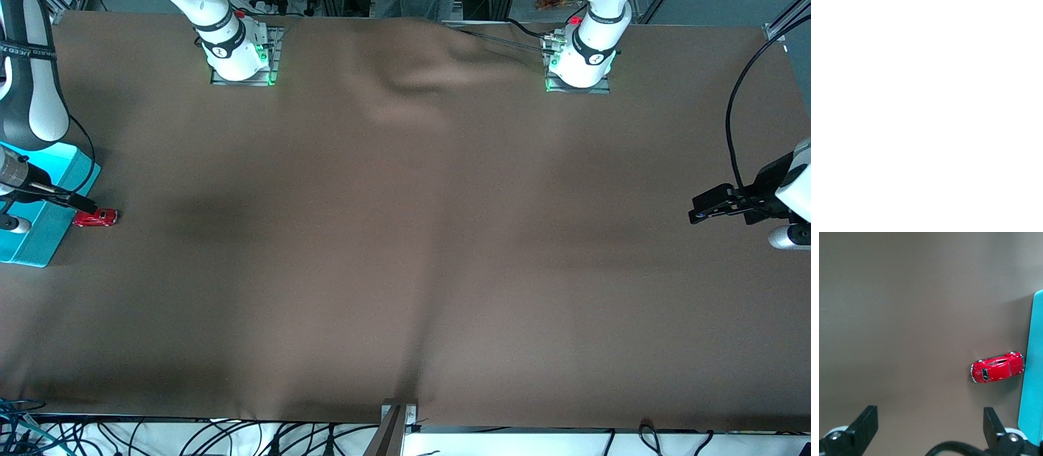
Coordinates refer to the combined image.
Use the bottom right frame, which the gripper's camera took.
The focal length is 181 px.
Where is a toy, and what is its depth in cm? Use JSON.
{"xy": [997, 367], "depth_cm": 30.1}
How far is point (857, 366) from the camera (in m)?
0.328
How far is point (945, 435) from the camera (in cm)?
36.6
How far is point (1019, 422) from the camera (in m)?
0.363
